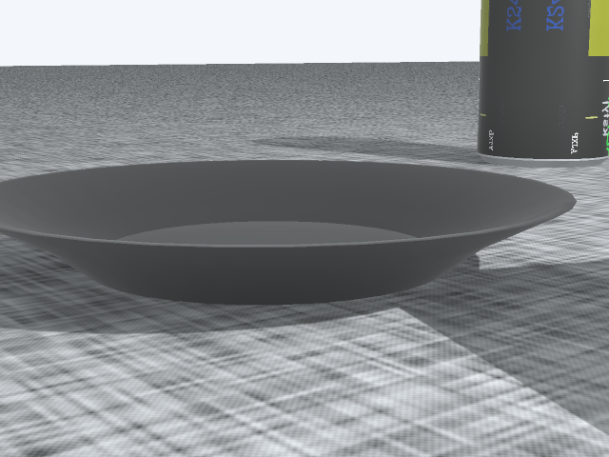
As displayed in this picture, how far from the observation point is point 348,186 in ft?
1.209

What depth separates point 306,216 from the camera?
1.168 ft

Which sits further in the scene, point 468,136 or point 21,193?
point 468,136

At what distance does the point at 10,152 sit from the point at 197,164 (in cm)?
29.5

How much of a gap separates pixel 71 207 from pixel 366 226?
97 millimetres

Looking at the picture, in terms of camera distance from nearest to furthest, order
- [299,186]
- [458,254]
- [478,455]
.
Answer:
1. [478,455]
2. [458,254]
3. [299,186]

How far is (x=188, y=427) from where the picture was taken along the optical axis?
0.171 m

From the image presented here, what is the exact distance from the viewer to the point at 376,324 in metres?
0.236

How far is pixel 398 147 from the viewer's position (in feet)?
2.206

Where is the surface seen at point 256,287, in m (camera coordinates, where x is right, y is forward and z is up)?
(-0.011, 0.244, -0.014)

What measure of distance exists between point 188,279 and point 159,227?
100 mm

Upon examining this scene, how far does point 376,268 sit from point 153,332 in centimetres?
5.4

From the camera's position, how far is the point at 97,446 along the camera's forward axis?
0.536ft

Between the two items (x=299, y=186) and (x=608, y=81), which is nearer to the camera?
(x=299, y=186)

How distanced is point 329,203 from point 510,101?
22.4cm

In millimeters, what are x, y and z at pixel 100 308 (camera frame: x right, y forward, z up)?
(-50, 250, -20)

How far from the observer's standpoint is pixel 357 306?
253 mm

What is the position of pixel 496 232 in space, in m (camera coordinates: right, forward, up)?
(0.044, 0.236, -0.001)

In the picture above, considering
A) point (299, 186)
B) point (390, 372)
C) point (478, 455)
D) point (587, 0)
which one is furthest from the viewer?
point (587, 0)

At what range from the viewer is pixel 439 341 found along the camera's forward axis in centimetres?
22.2

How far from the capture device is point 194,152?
0.636 meters

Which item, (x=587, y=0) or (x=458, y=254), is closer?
(x=458, y=254)

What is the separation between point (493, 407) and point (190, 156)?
450 millimetres
